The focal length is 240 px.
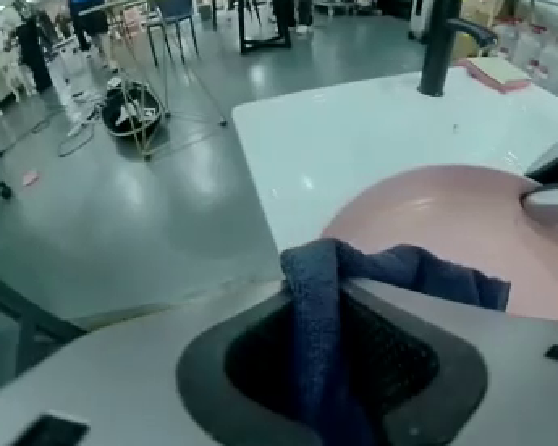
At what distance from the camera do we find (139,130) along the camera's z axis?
1106mm

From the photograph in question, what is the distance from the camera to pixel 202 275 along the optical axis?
0.79 metres

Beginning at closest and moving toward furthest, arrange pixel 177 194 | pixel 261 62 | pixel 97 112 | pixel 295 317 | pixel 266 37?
pixel 295 317 < pixel 177 194 < pixel 97 112 < pixel 261 62 < pixel 266 37

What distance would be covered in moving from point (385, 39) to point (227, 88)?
2.00 metres

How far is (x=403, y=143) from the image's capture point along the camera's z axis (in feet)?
0.84

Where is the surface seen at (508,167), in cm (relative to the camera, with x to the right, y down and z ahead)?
(28.2, -5.3, 22.0)

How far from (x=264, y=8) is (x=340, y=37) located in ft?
5.07

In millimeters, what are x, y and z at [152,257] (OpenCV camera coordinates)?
(-430, 131, 838)

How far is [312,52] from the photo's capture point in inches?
73.24

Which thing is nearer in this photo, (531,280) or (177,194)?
(531,280)

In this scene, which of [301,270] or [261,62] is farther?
[261,62]

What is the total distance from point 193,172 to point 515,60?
8.687ft

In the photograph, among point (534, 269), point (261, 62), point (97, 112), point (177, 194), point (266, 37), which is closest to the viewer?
point (534, 269)

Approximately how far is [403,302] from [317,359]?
40 millimetres

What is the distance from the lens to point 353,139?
26.3 cm

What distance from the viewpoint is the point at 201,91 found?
1539mm

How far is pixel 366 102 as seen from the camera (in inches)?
11.83

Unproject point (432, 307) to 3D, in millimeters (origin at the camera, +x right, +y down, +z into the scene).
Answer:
(50, 32, 75)

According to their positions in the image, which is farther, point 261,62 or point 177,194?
point 261,62

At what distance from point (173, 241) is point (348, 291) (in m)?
0.87

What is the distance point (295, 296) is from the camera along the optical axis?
10.0cm

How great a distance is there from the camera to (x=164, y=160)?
3.697 ft

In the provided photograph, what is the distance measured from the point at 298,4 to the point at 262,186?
3012 millimetres
